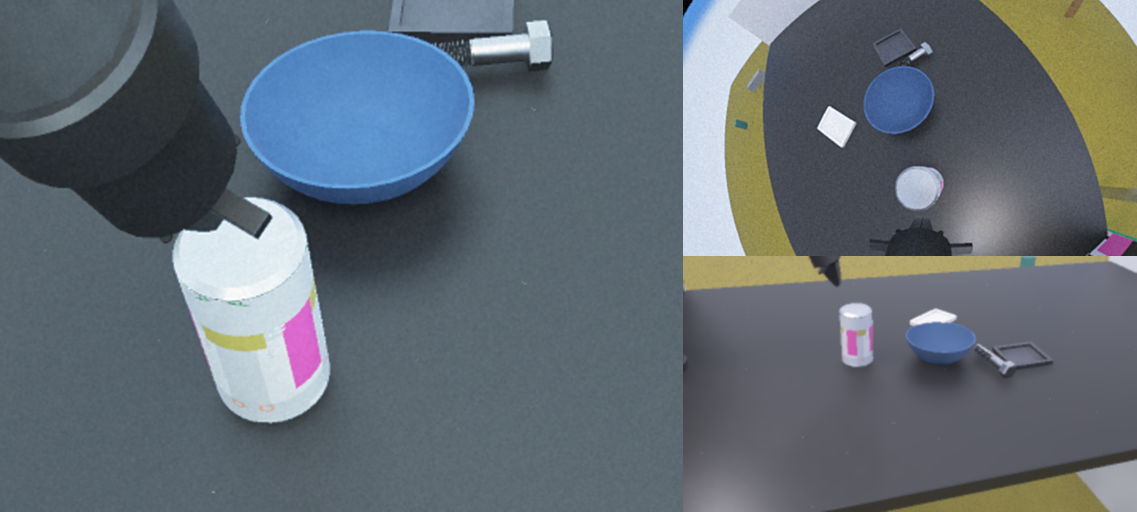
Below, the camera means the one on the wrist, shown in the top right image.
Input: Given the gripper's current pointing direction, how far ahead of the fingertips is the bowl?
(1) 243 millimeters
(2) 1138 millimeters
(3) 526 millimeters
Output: (1) 243 millimeters
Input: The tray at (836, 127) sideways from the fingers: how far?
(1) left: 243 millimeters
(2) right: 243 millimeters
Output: (1) left: 243 millimeters
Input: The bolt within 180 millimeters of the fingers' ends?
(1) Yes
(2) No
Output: (2) No
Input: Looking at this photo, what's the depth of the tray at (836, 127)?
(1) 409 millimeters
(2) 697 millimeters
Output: (1) 409 millimeters
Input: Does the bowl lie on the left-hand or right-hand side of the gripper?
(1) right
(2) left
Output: (2) left
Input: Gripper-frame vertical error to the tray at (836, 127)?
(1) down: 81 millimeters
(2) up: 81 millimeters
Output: (2) up: 81 millimeters
